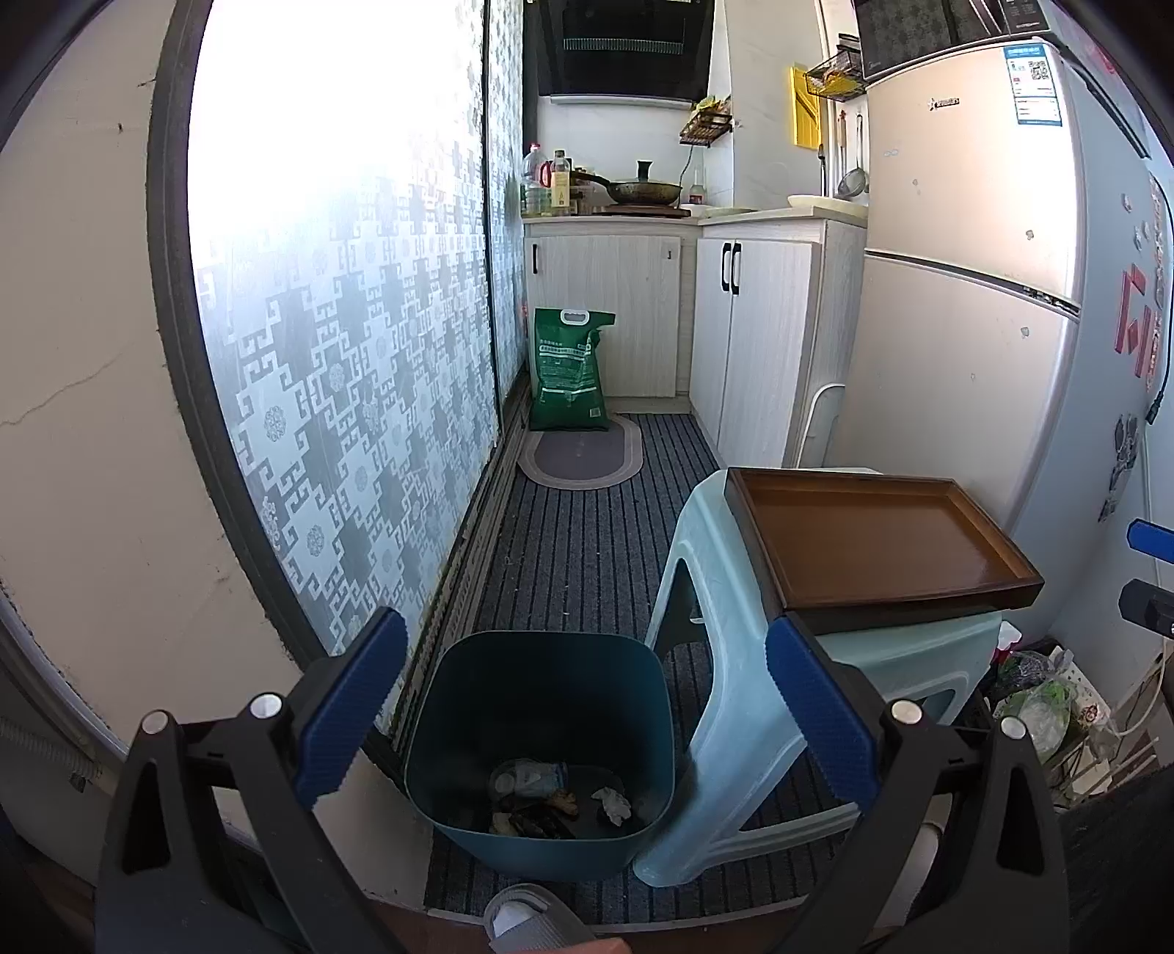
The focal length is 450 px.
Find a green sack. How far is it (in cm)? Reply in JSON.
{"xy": [569, 395], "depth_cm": 148.9}
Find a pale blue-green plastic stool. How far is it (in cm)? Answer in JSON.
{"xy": [748, 740], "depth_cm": 25.8}
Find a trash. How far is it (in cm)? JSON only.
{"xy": [617, 809], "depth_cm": 46.7}
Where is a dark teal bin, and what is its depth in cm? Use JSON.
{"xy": [580, 700], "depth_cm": 48.7}
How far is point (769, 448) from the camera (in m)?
0.852
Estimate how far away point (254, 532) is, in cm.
26.0
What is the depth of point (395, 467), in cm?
54.6
